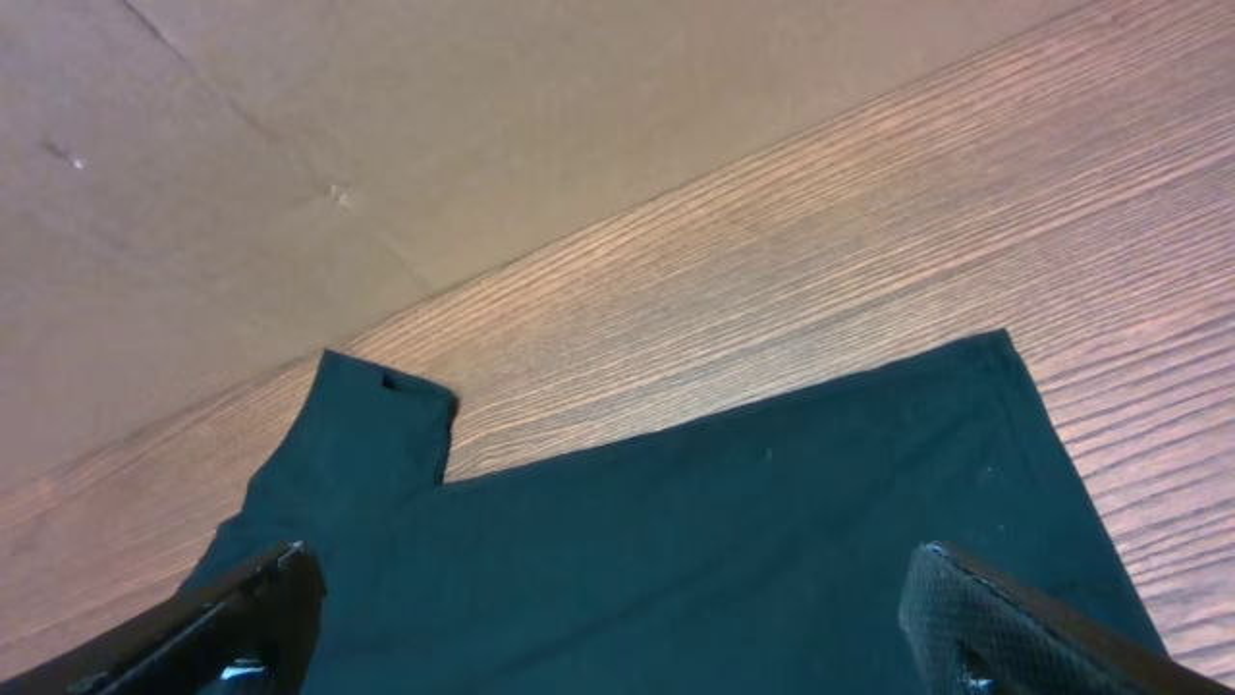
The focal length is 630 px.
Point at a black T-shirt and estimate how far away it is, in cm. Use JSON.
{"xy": [676, 560], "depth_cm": 36.5}
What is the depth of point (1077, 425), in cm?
33.0
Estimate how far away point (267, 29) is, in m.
0.34
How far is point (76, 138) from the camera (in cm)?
36.2
